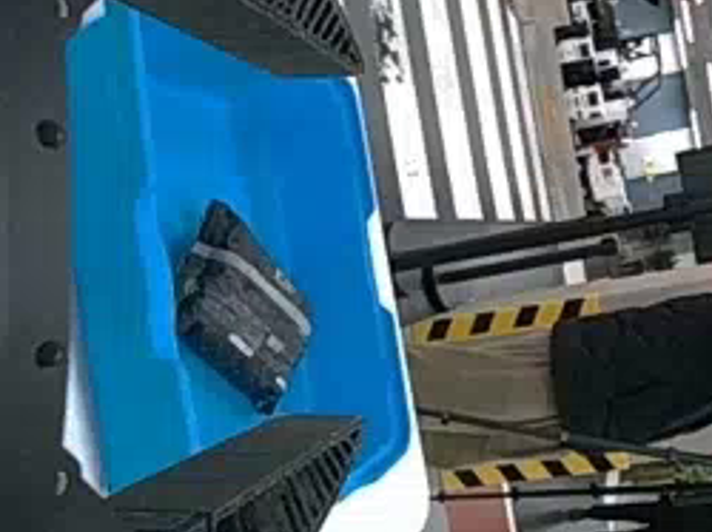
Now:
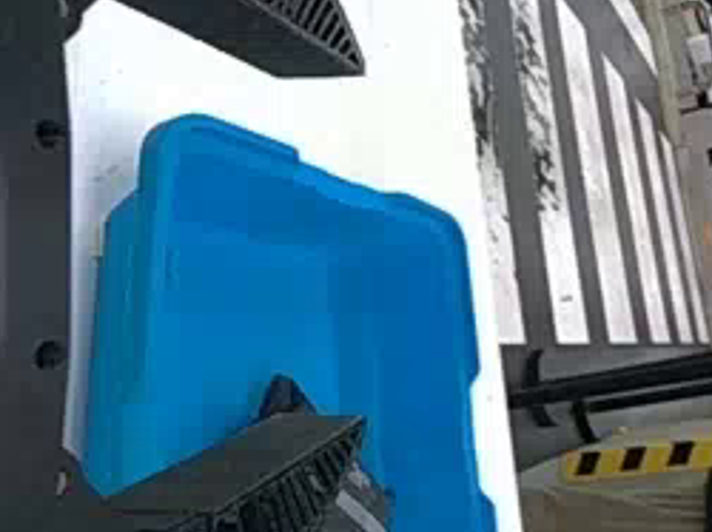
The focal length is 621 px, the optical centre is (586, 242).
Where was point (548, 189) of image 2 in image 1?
[391, 59]
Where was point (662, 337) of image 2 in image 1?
[506, 214]
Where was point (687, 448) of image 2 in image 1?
[533, 310]
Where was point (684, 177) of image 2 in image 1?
[530, 55]
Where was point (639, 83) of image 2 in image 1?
out of view
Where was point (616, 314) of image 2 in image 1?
[462, 190]
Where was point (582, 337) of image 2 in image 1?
[429, 212]
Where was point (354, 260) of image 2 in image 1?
[253, 110]
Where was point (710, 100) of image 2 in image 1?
out of view
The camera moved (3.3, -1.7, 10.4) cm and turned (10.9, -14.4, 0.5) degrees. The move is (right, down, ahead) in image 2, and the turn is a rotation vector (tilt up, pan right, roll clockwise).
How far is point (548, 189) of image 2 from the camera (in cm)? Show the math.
In image 1: (391, 59)
Lens distortion: small
Corrected for the turn = (391, 59) rotated by (-10.9, 14.4, -0.5) degrees = (556, 189)
Shift in x = 556 - 548 = 8 px, too small to triangulate
Estimated depth ≈ 304.3 cm
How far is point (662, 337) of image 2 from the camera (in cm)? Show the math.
In image 1: (506, 214)
Lens distortion: small
Corrected for the turn = (506, 214) rotated by (-10.9, 14.4, -0.5) degrees = (664, 333)
Shift in y = 333 - 337 = -4 px, too small to triangulate
Estimated depth ≈ 448.3 cm
